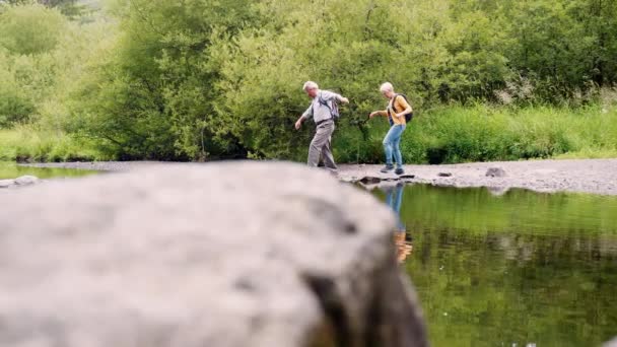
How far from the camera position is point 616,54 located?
33344 mm

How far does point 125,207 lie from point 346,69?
76.7 ft

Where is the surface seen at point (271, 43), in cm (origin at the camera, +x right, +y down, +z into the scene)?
(-112, -393, 2689)

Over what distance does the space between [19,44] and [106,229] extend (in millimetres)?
62368

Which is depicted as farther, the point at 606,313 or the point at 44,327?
the point at 606,313

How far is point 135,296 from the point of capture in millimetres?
2150

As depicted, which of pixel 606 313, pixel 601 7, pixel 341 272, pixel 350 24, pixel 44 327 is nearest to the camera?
pixel 44 327

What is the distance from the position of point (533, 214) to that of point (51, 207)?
1056 centimetres

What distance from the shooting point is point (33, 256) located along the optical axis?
227cm

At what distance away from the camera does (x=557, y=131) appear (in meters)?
24.5

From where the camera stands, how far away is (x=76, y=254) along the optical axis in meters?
2.29

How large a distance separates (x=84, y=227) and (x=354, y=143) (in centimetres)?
2475

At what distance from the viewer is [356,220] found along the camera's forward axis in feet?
9.15

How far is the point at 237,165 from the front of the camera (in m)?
3.02

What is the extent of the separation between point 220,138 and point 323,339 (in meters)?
28.4

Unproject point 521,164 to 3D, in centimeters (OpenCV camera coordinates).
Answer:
(513, -21, 2156)

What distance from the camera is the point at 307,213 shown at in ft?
8.82

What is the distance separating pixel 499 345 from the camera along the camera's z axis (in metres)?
5.19

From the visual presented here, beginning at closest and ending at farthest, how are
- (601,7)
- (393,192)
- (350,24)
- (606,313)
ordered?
(606,313), (393,192), (350,24), (601,7)

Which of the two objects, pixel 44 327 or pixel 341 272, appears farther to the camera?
pixel 341 272

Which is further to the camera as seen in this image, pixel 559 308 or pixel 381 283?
pixel 559 308

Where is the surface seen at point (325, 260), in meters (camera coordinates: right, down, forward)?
(0.05, 0.24, 2.49)

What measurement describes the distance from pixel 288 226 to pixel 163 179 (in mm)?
458
